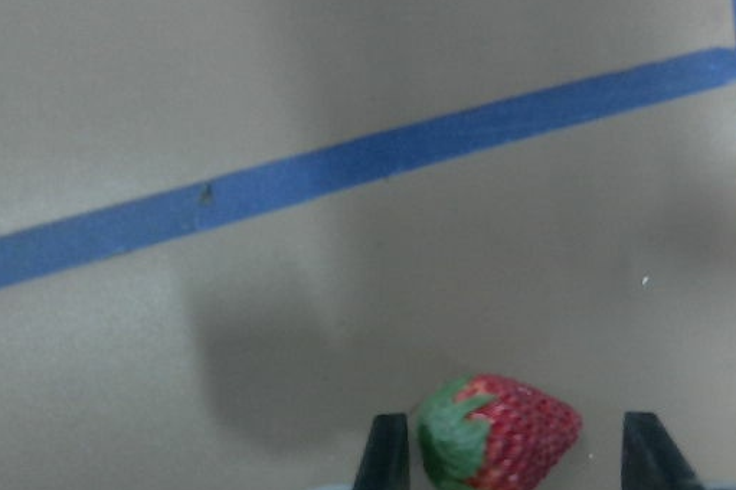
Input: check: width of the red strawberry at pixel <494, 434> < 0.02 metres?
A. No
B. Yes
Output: A
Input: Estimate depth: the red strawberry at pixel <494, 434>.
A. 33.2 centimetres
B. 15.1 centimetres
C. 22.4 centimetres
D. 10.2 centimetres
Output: B
